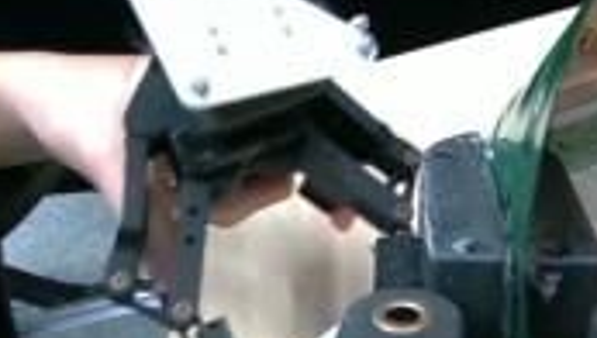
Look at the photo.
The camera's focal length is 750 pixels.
Prompt: What's the range from the camera to the point at <12, 167>?
Response: 44.5 centimeters.

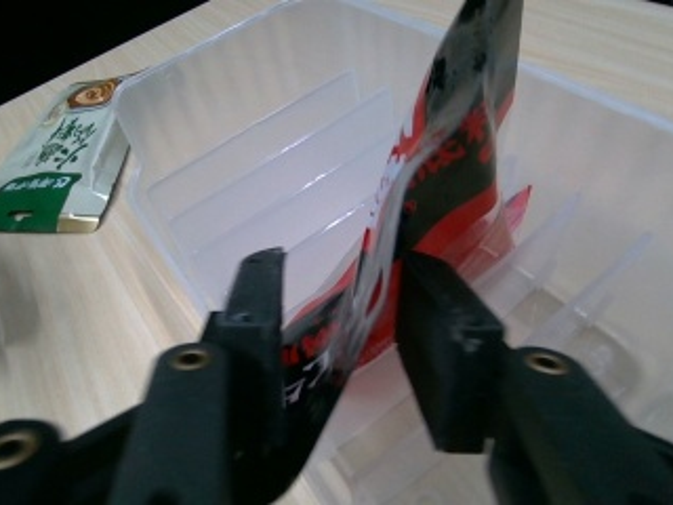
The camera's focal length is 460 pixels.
Prompt: What's the range from the camera to the point at <343, 154>?
Response: 22.7 centimeters.

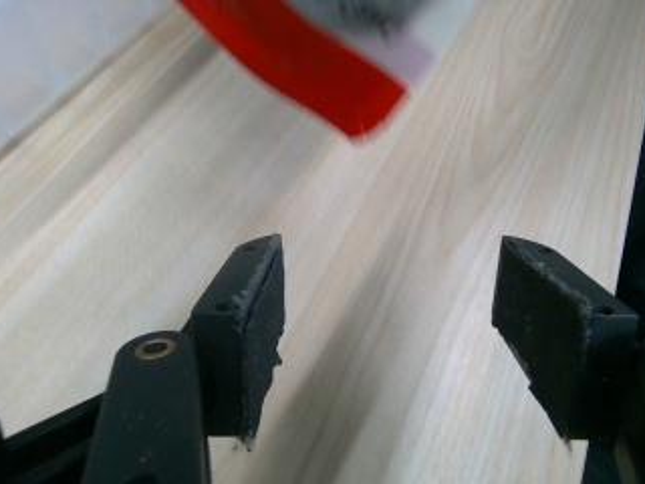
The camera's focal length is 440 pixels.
Prompt: What's the range from the camera to the point at <529, 192>?
Response: 18.5 centimeters.

